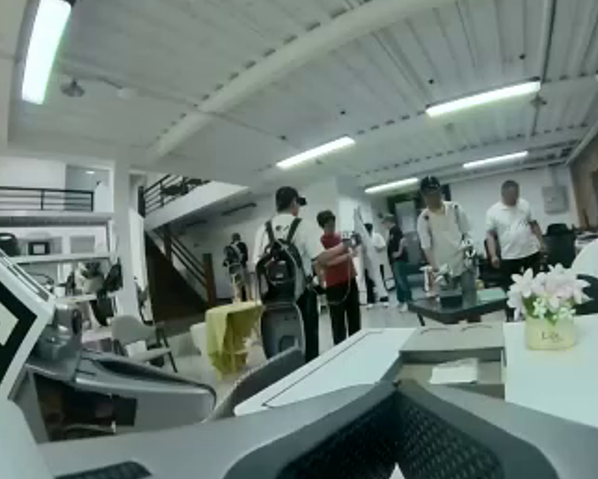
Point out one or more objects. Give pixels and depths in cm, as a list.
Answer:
- package [451,371]: 47.5 cm

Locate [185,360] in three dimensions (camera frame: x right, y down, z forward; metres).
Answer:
(-1.584, 1.573, 3.734)

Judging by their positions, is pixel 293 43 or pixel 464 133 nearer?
pixel 293 43

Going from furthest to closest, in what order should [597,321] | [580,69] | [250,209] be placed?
[250,209], [580,69], [597,321]

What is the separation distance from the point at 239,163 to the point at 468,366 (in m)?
4.701

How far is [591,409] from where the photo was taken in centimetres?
21.8

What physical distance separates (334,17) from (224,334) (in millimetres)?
2941

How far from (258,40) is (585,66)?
3589 mm

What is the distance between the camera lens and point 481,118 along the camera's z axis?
3420 mm

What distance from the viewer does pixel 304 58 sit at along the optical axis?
85.29 inches

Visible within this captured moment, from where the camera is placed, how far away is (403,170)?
5014mm

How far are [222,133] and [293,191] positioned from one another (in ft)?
6.629

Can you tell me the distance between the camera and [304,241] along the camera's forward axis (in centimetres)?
215.1

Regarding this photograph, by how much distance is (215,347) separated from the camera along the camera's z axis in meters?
2.886

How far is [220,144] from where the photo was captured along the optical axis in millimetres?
4011

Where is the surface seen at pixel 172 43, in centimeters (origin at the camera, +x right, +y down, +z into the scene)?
(-116.2, -159.7, 217.7)

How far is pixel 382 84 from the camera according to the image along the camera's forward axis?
2.843m

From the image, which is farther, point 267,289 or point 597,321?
point 267,289
